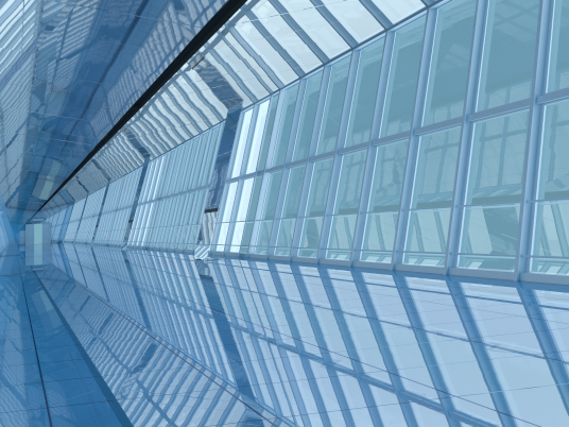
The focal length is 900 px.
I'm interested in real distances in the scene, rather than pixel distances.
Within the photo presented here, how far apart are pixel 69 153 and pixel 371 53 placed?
1405 centimetres

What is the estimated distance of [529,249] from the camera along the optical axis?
12277 millimetres

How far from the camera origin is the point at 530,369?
230 inches

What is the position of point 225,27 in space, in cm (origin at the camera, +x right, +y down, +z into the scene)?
(-82, -256, 1268)

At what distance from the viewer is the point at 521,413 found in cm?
468

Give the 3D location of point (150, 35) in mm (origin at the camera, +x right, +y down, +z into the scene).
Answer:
(-2006, -2572, 13366)

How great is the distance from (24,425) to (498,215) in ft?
111

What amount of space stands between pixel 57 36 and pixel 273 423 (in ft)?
35.0

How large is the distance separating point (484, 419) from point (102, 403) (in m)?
2.16

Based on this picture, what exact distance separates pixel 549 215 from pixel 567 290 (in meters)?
29.6

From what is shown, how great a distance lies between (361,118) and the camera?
37676 mm

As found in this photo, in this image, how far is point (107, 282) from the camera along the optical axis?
18087 mm

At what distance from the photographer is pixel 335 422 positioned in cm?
473

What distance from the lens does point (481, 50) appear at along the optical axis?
1443 centimetres

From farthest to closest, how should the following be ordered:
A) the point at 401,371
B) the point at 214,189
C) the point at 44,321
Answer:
the point at 214,189 → the point at 44,321 → the point at 401,371

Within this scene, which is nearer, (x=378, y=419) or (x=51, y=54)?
(x=378, y=419)

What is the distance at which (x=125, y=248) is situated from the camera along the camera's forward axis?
4435cm

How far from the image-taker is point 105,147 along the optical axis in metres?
30.7

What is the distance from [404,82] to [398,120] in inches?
81.5

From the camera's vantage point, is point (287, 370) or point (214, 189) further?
point (214, 189)

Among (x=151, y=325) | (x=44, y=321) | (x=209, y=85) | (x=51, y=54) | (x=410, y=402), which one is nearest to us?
(x=410, y=402)

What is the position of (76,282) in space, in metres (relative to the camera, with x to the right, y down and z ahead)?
(-4.11, 1.30, 18.81)
